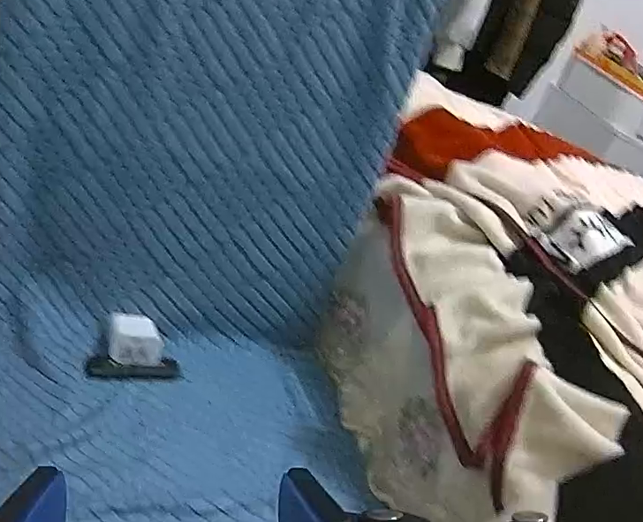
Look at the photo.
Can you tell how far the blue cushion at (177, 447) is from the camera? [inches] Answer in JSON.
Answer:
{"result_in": 19.9}
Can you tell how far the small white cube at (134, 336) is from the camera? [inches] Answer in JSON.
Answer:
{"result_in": 21.8}
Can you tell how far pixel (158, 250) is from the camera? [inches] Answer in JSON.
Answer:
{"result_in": 22.6}
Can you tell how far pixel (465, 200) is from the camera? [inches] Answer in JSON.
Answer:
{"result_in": 25.0}
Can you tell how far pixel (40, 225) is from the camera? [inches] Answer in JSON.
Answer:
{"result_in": 20.6}
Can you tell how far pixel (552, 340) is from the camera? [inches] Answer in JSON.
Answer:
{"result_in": 20.4}
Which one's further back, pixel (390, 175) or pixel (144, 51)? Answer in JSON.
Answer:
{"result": "pixel (390, 175)"}
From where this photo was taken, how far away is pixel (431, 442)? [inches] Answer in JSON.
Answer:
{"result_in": 20.3}
